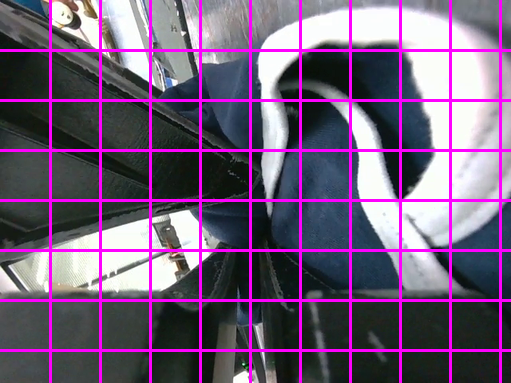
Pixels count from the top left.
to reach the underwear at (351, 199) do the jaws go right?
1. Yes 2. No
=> 1. Yes
